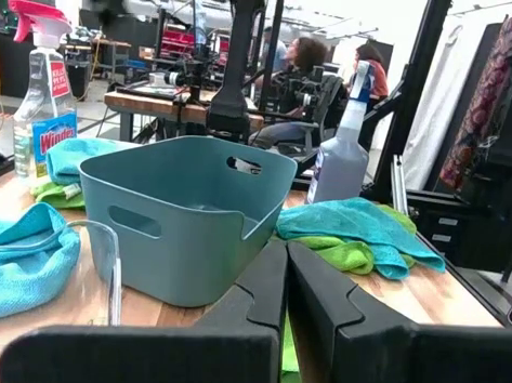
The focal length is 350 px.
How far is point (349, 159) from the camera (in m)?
0.619
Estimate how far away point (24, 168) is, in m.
0.555
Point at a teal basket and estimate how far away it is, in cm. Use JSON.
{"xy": [207, 232], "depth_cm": 33.1}
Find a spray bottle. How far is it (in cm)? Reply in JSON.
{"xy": [46, 114], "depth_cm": 54.4}
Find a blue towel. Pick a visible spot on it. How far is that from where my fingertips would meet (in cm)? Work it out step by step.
Where the fingertips would meet: at (289, 259), depth ~ 11.0 cm
Blue towel: at (352, 220), depth ~ 55.4 cm
Ahead = object depth - fingertip depth = 55.4 - 11.0 = 44.4 cm
Right of the fingertips ~ 14.1 cm
Down from the fingertips ~ 1.6 cm
Total distance = sqrt(ahead**2 + right**2 + down**2) = sqrt(44.4**2 + 14.1**2 + 1.6**2) = 46.6 cm
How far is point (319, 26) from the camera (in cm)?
474.5
